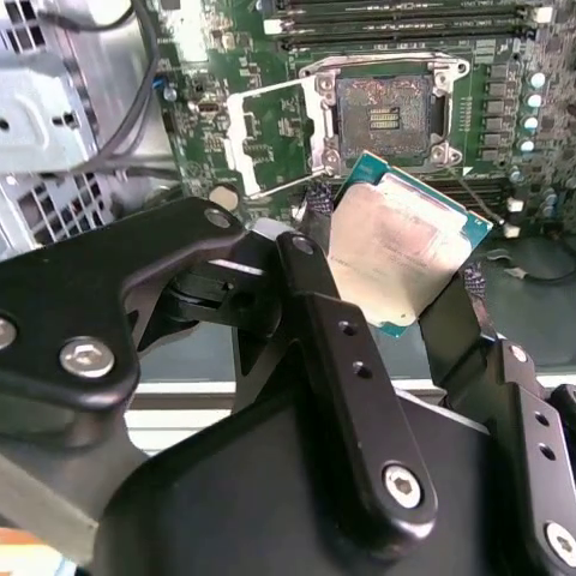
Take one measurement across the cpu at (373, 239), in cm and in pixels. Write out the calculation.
Actual span ≈ 4.1 cm
Opposite edges: (332, 215), (447, 282)
Span in pixels = √((447 - 332)² + (282 - 215)²) = 133 px
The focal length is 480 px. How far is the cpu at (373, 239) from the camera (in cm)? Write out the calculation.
Distance = focal length · actual span / span in pixels = 480 · 4.1 / 133 = 14.8 cm
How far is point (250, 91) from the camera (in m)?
0.294
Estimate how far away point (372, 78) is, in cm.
28.7
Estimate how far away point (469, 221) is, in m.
0.143
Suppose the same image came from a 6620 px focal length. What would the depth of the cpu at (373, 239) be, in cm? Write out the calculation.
Distance = focal length · actual span / span in pixels = 6620 · 4.1 / 133 = 204.1 cm
